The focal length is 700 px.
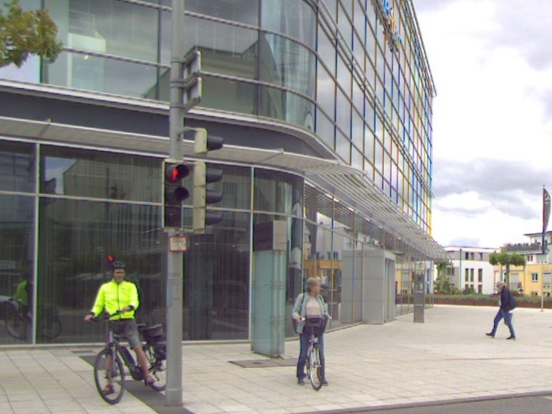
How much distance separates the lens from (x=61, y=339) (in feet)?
49.8

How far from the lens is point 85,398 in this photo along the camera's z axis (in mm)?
9415

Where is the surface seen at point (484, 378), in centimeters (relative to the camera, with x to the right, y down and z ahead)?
(355, 279, 1152)

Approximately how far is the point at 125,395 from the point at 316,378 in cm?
303

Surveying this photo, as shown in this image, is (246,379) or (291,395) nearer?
(291,395)

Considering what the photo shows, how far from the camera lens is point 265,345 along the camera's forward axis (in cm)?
1456

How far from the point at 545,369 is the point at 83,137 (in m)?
10.3

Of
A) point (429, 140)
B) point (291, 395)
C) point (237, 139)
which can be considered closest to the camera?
point (291, 395)

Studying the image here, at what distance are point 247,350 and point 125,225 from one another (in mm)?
3912

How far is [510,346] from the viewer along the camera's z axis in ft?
56.4

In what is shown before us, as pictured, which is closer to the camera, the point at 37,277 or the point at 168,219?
the point at 168,219

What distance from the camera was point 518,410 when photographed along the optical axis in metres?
8.67

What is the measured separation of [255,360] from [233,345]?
2279 mm

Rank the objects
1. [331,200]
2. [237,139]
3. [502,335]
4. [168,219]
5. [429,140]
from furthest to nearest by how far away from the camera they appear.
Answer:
[429,140] > [331,200] > [502,335] > [237,139] > [168,219]

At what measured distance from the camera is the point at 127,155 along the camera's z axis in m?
17.1

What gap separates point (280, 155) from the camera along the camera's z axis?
1656cm

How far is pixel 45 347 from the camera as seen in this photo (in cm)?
1475

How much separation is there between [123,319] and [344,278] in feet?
58.6

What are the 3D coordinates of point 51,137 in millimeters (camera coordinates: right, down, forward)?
(-4637, -1348, 15496)

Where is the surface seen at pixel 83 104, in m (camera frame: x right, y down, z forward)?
(-4.03, -2.05, 15.77)

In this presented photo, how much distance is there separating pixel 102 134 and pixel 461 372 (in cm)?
844

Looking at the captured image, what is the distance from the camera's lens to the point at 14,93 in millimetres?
15275

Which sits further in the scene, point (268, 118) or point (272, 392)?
point (268, 118)
